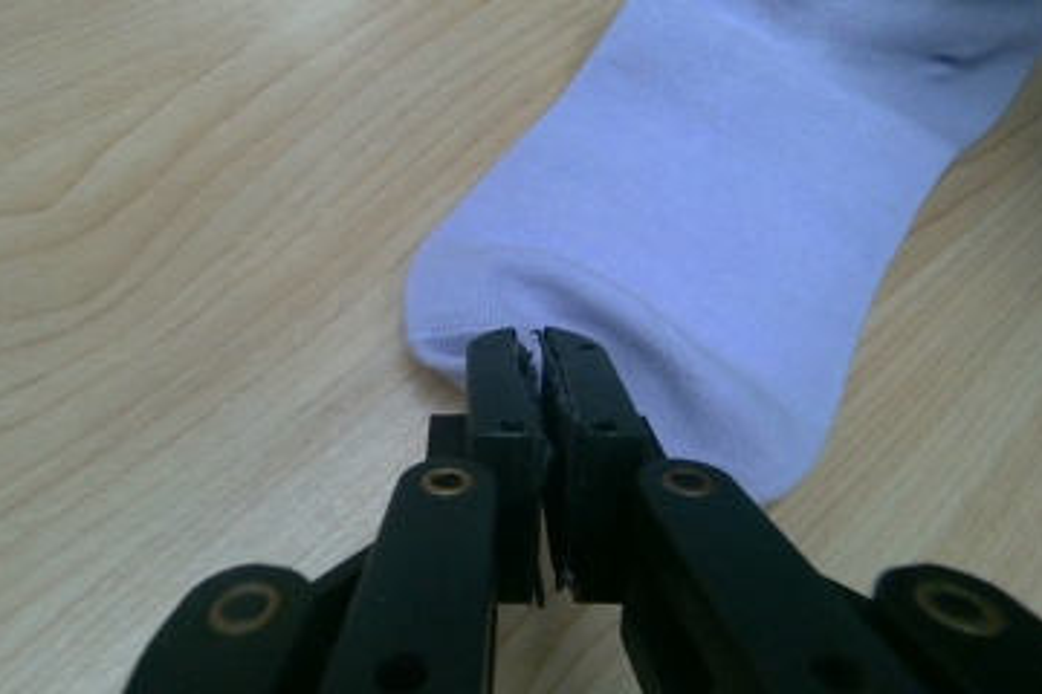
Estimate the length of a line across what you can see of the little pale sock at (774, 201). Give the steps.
Actual size ≈ 7.6 cm
Edge pixels: (571, 89), (888, 265)
Size in the image = √((888 − 571)² + (265 − 89)²) = 363 px
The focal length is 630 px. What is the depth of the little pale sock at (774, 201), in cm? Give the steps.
Depth = focal length × actual size / size in the image = 630 × 7.6 / 363 = 13.2 cm
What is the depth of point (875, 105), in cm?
15.0
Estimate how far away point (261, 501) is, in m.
0.109
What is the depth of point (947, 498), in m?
0.118
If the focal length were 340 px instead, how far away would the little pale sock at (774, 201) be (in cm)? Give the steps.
Depth = focal length × actual size / size in the image = 340 × 7.6 / 363 = 7.1 cm
